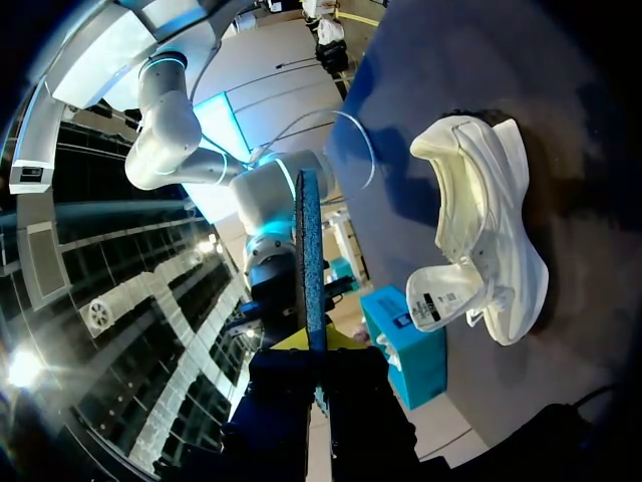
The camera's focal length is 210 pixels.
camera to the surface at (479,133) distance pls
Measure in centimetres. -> 13.0 cm
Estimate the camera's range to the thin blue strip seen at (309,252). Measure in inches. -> 3.4 in
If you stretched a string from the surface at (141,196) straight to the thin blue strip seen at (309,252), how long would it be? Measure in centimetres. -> 529.3 cm
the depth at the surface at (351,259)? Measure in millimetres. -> 1970 mm
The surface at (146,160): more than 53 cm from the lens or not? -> no
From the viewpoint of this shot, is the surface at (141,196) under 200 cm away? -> no
